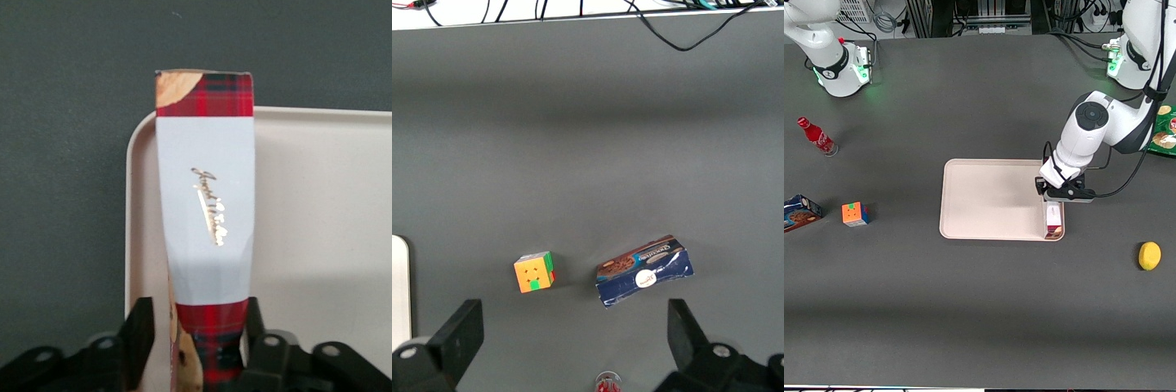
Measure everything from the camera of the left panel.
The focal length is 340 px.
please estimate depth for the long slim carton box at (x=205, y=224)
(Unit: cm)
That's 12.4 cm.
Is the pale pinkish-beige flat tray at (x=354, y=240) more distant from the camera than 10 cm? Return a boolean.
True
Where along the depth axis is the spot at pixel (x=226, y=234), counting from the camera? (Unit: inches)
I'd estimate 4.9 in.
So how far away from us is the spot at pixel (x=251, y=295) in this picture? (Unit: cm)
20.9 cm or so.
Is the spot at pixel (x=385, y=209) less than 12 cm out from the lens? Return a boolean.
False
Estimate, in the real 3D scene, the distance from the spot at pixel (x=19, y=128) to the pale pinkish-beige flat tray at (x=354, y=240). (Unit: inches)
8.8 in or so.
